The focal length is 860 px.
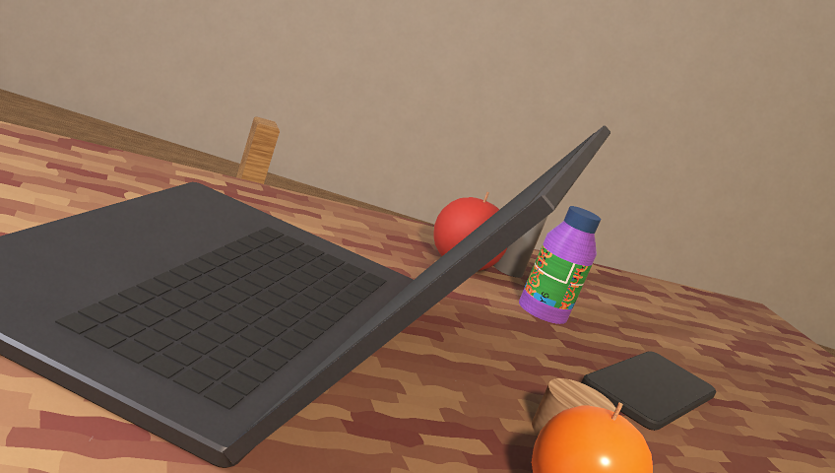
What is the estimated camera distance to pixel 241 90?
3742 mm

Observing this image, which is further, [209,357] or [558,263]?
[558,263]

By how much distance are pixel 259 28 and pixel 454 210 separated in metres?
3.059

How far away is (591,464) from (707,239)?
3918mm

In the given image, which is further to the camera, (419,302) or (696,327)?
(696,327)

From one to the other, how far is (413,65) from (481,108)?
0.360m

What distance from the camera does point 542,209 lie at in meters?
0.352

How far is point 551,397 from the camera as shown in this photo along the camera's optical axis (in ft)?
1.857

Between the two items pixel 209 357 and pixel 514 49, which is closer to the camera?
pixel 209 357

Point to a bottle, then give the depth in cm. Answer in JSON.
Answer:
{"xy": [561, 267], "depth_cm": 76.4}

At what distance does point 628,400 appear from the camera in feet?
2.154

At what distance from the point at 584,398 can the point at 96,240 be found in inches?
13.59

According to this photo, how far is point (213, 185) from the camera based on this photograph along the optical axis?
80.8 centimetres

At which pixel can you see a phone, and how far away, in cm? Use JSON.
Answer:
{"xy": [651, 389], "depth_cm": 69.3}

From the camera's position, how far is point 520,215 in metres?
0.355

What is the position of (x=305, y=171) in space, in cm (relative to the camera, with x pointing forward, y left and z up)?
(388.7, 50.2, 29.0)

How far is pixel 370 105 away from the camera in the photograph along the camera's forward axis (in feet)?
12.496

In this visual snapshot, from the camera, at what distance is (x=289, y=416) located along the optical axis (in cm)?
40.6

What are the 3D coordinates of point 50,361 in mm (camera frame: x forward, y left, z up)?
(441, 187, -63)
